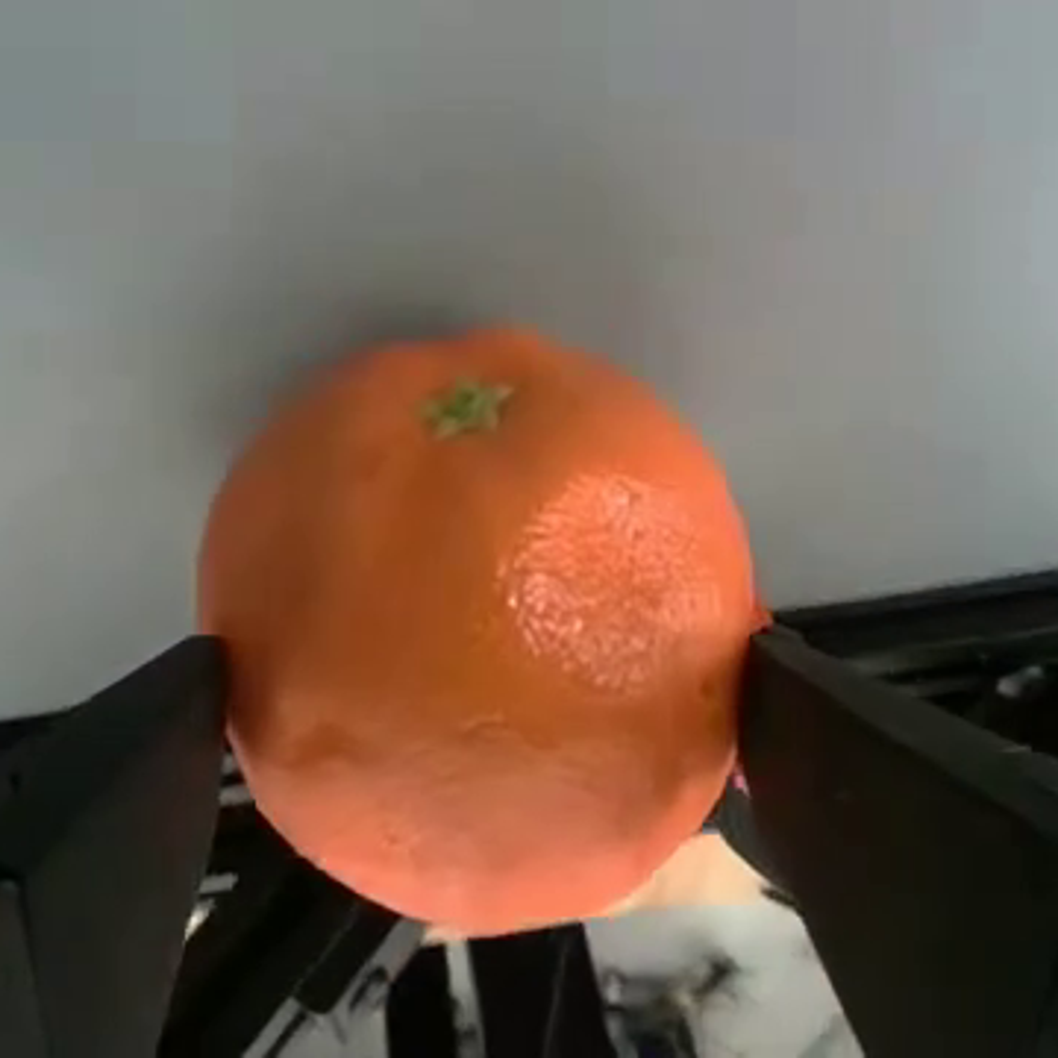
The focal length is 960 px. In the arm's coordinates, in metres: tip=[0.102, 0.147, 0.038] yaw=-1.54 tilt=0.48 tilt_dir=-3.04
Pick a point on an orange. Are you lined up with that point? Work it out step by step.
Orange: pixel (480, 618)
Spot straight below the gripper: (506, 685)
Error right in the picture: about -0.004 m
Error up in the picture: about 0.021 m
Picture right, in the arm's axes = (cos(yaw), sin(yaw)) = (cos(-1.54), sin(-1.54)) = (0.031, -1.000)
Picture up, in the arm's axes = (-sin(yaw), cos(yaw)) = (1.000, 0.031)
Move = error right * picture right + error up * picture up = -0.004 * (0.031, -1.000) + 0.021 * (1.000, 0.031) = (0.021, 0.005) m
Target = tip + move = (0.102, 0.147) + (0.021, 0.005) = (0.123, 0.152) m
Length of the move = sqrt(0.021^2 + 0.005^2) = 0.022 m
Lined up (within 0.02 m)? 0.022 >= 0.02, so no
